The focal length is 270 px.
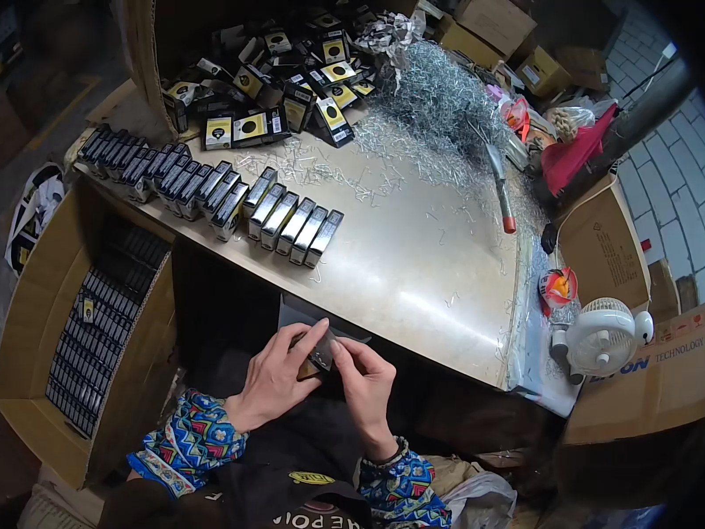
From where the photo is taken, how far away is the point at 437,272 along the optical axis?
464 mm

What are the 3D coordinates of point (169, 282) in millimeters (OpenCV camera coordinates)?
(-324, 31, 401)

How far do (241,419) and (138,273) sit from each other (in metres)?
0.50

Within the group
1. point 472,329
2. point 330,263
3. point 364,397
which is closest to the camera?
point 364,397

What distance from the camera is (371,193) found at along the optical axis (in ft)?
1.55

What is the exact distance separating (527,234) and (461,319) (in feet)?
1.17

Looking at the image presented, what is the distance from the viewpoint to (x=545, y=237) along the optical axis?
61.2cm

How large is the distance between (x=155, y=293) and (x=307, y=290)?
25.6 centimetres

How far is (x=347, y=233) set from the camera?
431mm

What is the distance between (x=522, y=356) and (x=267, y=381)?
50.4cm

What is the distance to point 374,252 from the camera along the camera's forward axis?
0.44 meters

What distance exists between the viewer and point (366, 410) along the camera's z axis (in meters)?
0.28

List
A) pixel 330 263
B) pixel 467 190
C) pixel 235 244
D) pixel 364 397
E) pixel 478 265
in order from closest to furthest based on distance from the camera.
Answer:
pixel 364 397, pixel 235 244, pixel 330 263, pixel 478 265, pixel 467 190

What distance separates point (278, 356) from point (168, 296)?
27.9 cm

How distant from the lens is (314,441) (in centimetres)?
47.0

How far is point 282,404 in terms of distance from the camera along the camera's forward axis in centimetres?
29.0

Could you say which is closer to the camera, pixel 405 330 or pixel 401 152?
pixel 405 330

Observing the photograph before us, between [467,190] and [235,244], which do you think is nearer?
[235,244]

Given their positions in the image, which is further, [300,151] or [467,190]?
[467,190]

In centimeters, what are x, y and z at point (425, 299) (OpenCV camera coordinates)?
(12.2, 5.8, 43.7)

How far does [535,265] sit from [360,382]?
0.57m

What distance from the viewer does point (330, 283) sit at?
39.4cm

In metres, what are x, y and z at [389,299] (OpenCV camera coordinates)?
(0.057, 0.054, 0.415)
